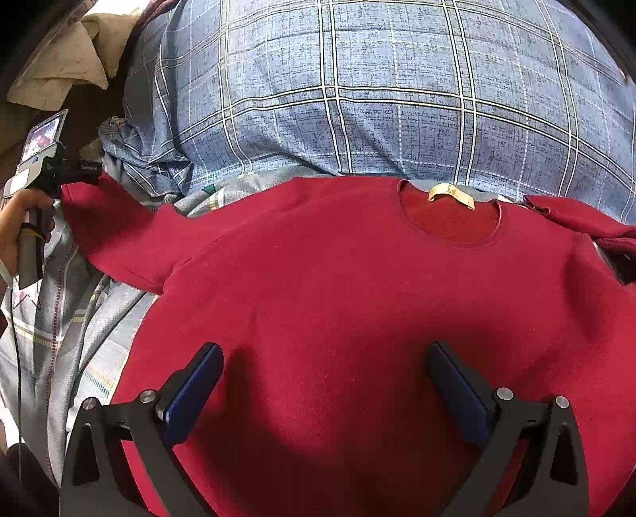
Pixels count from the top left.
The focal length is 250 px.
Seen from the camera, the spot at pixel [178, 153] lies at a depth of 29.9cm.
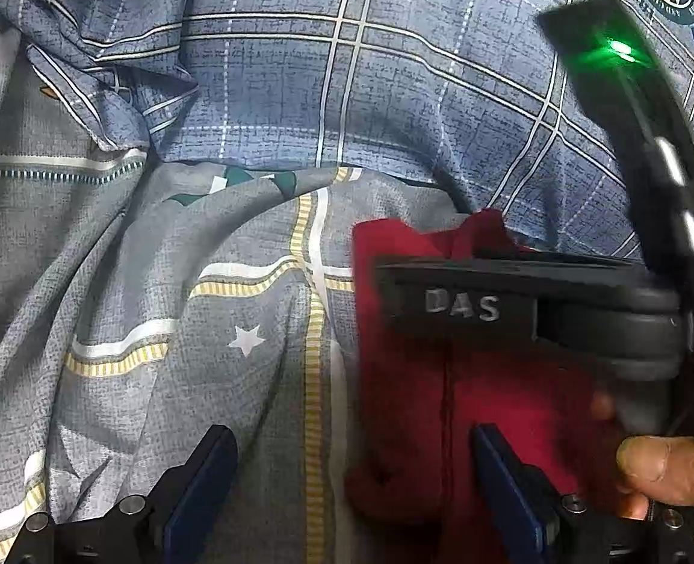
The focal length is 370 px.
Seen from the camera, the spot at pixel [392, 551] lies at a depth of 11.0cm.
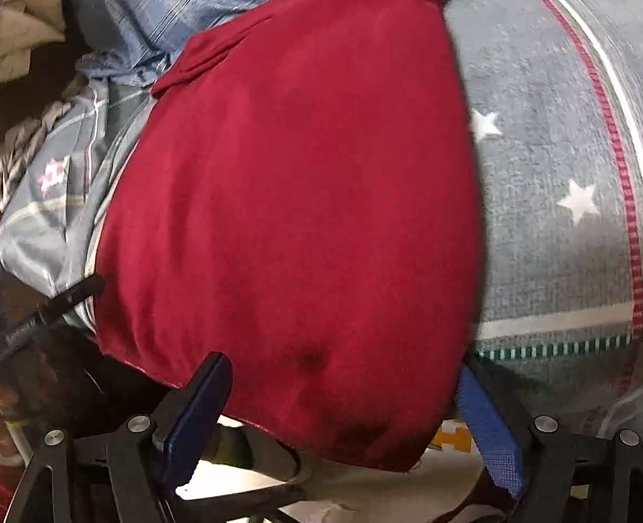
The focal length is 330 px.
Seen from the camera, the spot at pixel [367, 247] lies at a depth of 12.0cm.
